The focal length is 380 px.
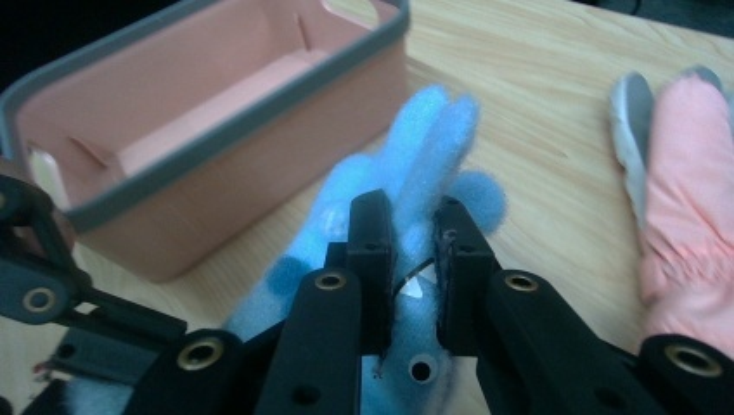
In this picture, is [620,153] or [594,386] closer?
[594,386]

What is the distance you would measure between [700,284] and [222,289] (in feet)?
0.829

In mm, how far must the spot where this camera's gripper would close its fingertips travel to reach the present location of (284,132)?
148

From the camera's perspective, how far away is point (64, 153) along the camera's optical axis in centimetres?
30.5

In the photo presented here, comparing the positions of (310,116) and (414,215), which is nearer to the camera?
(414,215)

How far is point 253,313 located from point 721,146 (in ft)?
0.768

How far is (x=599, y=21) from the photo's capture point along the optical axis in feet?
1.158

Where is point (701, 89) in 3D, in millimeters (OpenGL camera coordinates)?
(179, 63, -200)

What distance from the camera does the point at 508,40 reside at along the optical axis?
359 millimetres

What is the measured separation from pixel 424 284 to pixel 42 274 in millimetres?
80

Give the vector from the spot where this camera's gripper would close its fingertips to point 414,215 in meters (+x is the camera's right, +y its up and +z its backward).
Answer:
(0.003, 0.005, 0.024)

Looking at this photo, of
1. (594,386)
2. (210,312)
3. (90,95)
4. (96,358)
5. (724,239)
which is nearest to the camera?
(594,386)

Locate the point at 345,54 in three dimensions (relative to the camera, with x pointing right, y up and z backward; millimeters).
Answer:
(-13, 93, -229)

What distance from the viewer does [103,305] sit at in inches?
3.53

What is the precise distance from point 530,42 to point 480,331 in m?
0.357

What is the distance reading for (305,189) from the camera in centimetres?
28.6

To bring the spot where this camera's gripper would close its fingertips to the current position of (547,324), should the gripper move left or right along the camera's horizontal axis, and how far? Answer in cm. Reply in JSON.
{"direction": "right", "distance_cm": 1.9}

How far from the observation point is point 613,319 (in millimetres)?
193

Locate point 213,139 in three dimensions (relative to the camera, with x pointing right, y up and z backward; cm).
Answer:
(-8.3, 3.7, -20.3)

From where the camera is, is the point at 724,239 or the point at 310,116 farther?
the point at 310,116

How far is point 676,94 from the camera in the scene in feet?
0.675

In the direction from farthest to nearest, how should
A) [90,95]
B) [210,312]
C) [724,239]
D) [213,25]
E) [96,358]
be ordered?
[213,25]
[90,95]
[210,312]
[724,239]
[96,358]

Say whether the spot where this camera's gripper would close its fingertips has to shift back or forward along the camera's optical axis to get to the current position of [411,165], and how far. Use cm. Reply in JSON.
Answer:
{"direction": "back", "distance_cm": 2.3}

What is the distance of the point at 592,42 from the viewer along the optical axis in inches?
13.20

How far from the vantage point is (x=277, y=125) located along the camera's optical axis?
0.748 ft

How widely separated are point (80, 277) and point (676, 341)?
117 mm

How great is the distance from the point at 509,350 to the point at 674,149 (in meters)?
0.203
